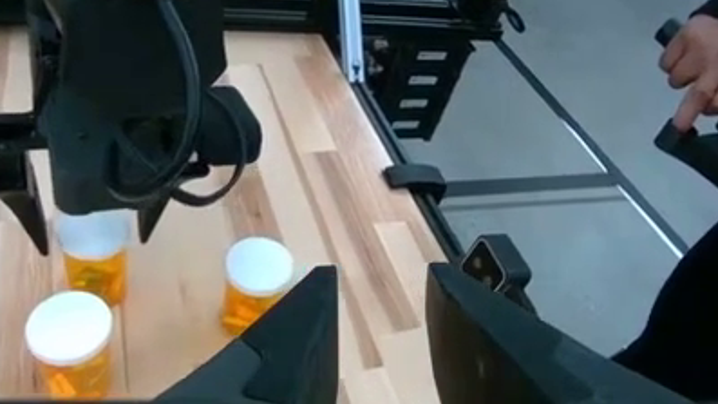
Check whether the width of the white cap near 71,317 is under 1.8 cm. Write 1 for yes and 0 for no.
0
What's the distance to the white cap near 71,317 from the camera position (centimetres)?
33.2 cm
